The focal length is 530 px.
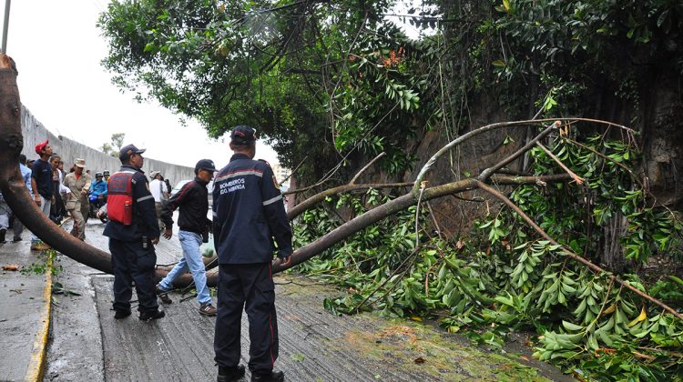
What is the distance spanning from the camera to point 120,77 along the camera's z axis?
1766 centimetres

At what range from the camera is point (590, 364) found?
4.27m

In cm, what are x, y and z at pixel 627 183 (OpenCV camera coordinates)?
(308, -8, 574)

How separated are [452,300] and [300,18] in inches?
241

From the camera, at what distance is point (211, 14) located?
10.9m

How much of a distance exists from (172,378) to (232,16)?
7.61 m

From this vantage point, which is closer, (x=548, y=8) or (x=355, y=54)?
(x=548, y=8)

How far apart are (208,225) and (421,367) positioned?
3.21 metres

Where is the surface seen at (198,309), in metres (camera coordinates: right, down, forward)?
(-1.68, 1.40, 6.27)

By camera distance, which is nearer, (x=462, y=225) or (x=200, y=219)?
(x=200, y=219)

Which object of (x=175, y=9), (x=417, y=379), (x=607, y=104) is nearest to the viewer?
(x=417, y=379)

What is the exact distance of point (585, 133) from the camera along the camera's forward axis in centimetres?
686

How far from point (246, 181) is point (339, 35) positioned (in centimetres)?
751

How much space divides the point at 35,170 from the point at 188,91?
623 cm

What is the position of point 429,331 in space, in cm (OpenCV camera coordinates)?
(94, 150, 568)

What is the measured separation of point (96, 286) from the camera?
287 inches

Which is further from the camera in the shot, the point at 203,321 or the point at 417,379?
the point at 203,321

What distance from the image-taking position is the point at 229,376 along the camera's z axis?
4.06 m

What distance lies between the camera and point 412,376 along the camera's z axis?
430 cm

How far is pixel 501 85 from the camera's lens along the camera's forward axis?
8.68 metres

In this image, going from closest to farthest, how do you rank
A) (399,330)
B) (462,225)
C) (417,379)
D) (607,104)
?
1. (417,379)
2. (399,330)
3. (607,104)
4. (462,225)

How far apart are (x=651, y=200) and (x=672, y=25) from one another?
179 centimetres

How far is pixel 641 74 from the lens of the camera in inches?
241
